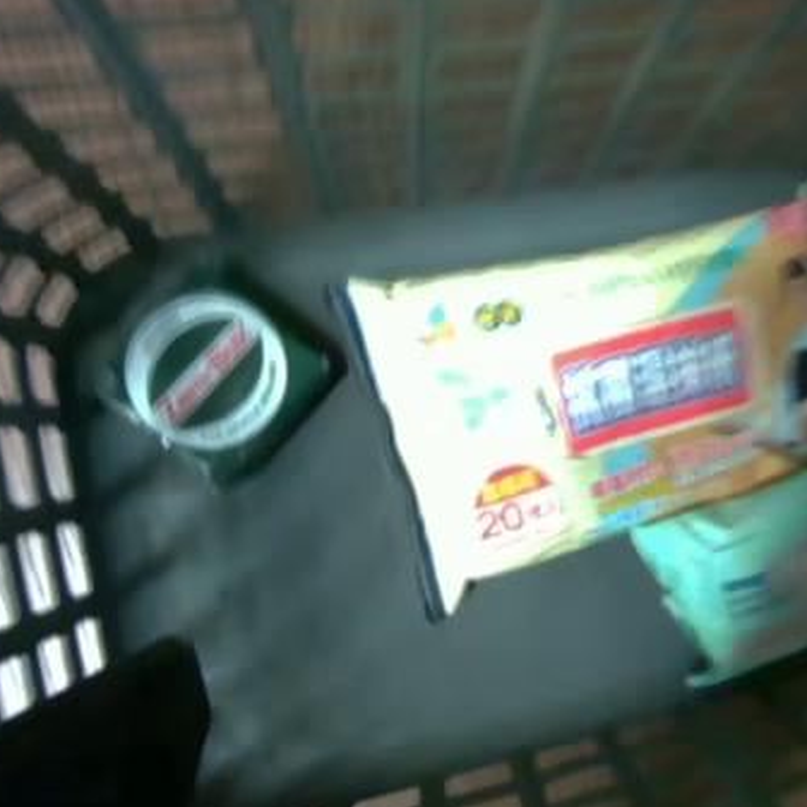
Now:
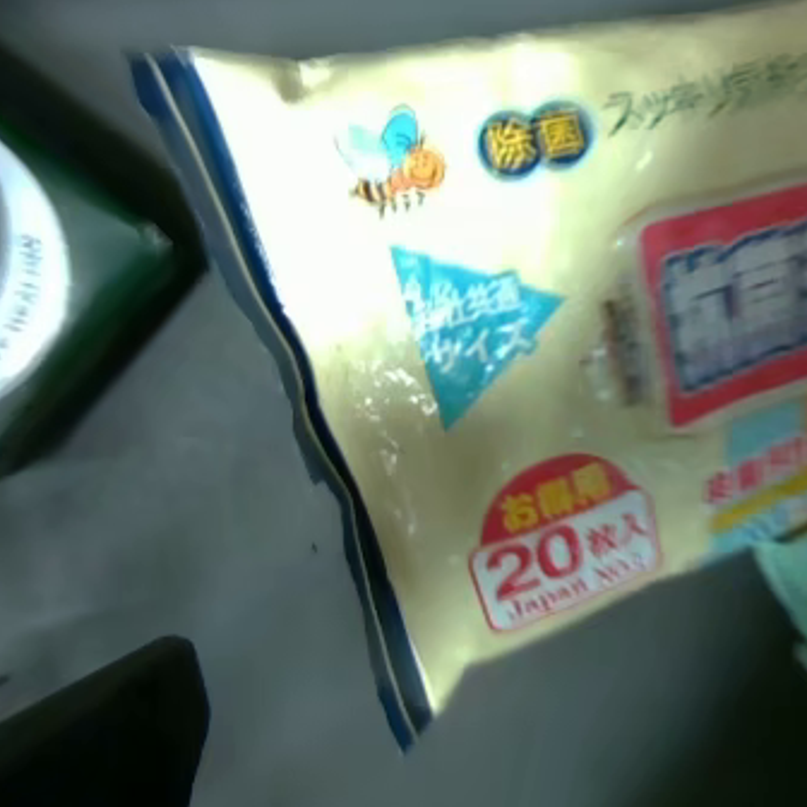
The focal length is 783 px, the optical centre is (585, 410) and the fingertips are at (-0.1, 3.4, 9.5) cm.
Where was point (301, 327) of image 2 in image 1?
[392, 397]
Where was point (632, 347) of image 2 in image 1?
[548, 412]
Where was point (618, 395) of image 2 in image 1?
[543, 436]
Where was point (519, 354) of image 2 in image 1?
[492, 414]
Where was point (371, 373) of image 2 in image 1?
[420, 422]
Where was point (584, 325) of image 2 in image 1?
[524, 401]
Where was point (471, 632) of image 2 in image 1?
[469, 560]
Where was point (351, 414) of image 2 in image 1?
[413, 437]
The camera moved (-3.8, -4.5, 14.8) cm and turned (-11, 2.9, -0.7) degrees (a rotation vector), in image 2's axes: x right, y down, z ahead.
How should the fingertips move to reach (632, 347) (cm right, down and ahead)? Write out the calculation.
Match in image 1: (548, 412)
Lens distortion: small
Without the rotation = (548, 412) rotated by (11, -2.9, 0.7) degrees = (508, 259)
Shift in x = 508 − 632 = -124 px
Pixels from centre = 508 − 585 = -77 px
Depth = (focal length × move right − pixels from centre × move ahead) / shift = (783 × (-3.8) − (-77) × 14.8) / (-124) = (-2975.4 − (-1139.6)) / (-124) = -1835.8 / (-124) = 14.8 cm
Right of the camera = (x − centre x) × depth / focal length = (632 − 585) × 14.8 / 783 = 0.9 cm
Down from the camera = (y − centre y) × depth / focal length = (347 − 410) × 14.8 / 783 = -1.2 cm
Offset = (right, down, depth) − fingertips = (0.9, -1.2, 14.8) − (-0.1, 3.4, 9.5) = (1.0, -4.6, 5.3) cm
Would the fingertips close on that exact spot? no
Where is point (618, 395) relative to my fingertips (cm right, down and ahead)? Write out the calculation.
Match in image 1: (543, 436)
Lens distortion: small
Without the rotation = (543, 436) rotated by (11, -2.9, 0.7) degrees = (503, 284)
Shift in x = 503 − 618 = -115 px
Pixels from centre = 503 − 585 = -82 px
Depth = (focal length × move right − pixels from centre × move ahead) / shift = (783 × (-3.8) − (-82) × 14.8) / (-115) = (-2975.4 − (-1213.6)) / (-115) = -1761.8 / (-115) = 15.3 cm
Right of the camera = (x − centre x) × depth / focal length = (618 − 585) × 15.3 / 783 = 0.6 cm
Down from the camera = (y − centre y) × depth / focal length = (395 − 410) × 15.3 / 783 = -0.3 cm
Offset = (right, down, depth) − fingertips = (0.6, -0.3, 15.3) − (-0.1, 3.4, 9.5) = (0.7, -3.7, 5.8) cm
Would the fingertips close on that exact spot? no
